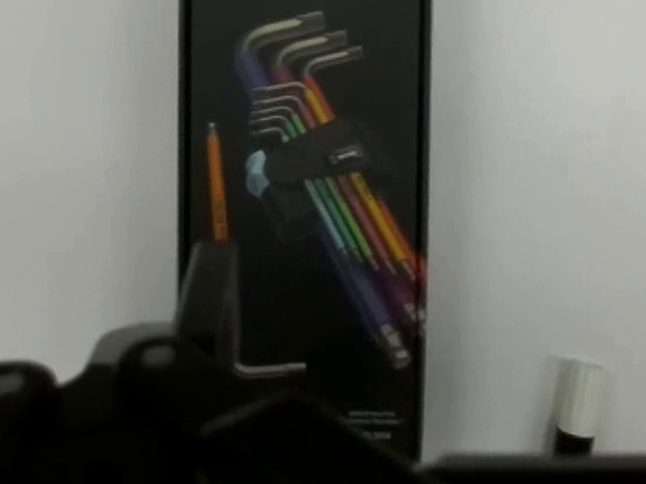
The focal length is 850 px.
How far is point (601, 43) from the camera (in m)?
0.354
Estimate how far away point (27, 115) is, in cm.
37.0
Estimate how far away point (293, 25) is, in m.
0.328
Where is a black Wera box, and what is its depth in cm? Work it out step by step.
Location: (304, 44)
Edge pixels: (180, 143), (426, 147)
Apparent span = sqrt((426 - 180)^2 + (147 - 143)^2) = 246 px
Physical span: about 9.5 cm
Distance = focal length * physical span / apparent span = 850 * 9.5 / 246 = 32.8 cm
